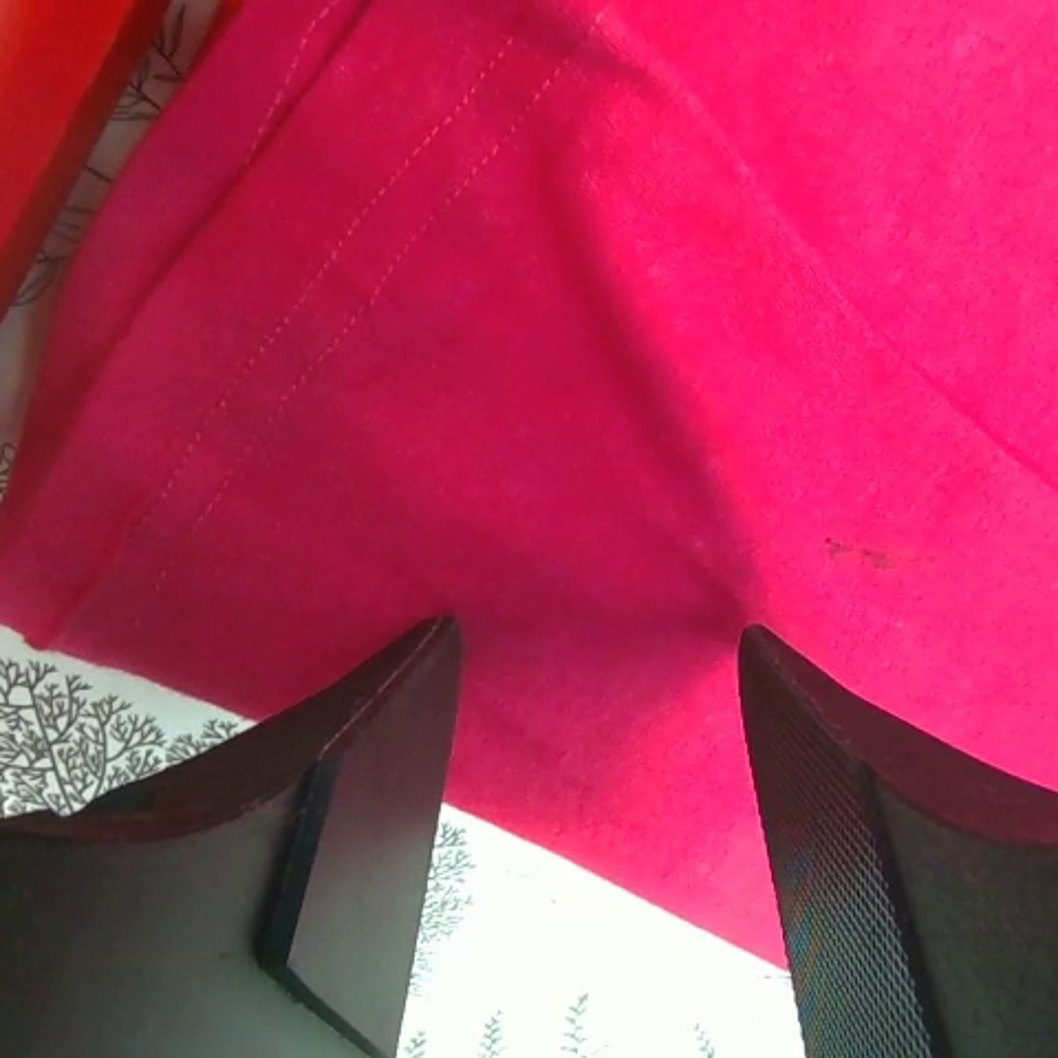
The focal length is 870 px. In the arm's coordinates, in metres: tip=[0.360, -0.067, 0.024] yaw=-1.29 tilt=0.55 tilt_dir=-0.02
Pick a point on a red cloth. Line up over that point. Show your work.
Red cloth: at (878, 329)
Going straight down, the gripper lands at: (587, 629)
Gap right in the image ≈ 0.048 m
Gap up in the image ≈ 0.052 m
Image right, in the arm's axes = (cos(yaw), sin(yaw)) = (cos(-1.29), sin(-1.29)) = (0.277, -0.961)
Image up, in the arm's axes = (-sin(yaw), cos(yaw)) = (0.961, 0.277)
Move = gap right * image right + gap up * image up = 0.048 * (0.277, -0.961) + 0.052 * (0.961, 0.277) = (0.063, -0.032) m
Target = tip + move = (0.360, -0.067) + (0.063, -0.032) = (0.423, -0.099) m
Length of the move = sqrt(0.063^2 + (-0.032)^2) = 0.071 m
Lined up already (within 0.02 m)? 0.071 >= 0.02, so no
